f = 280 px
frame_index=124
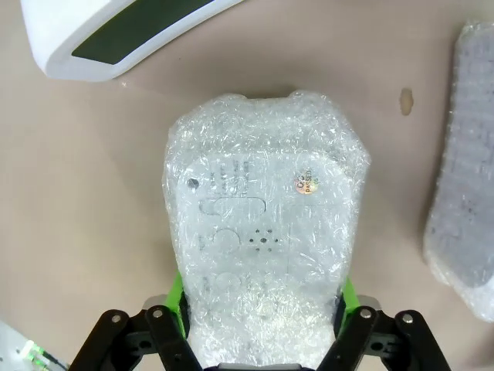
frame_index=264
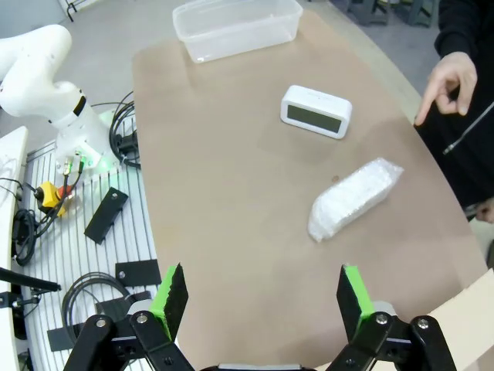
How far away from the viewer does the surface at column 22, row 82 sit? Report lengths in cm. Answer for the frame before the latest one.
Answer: Approx. 14.0cm.
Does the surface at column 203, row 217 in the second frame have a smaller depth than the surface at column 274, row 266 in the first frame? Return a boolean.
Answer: False
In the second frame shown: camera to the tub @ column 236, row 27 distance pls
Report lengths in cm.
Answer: Approx. 58.7cm.
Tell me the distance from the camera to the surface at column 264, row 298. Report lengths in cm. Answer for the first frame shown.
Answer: Approx. 11.0cm.
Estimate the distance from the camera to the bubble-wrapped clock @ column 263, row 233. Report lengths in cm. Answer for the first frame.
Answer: Approx. 10.1cm.
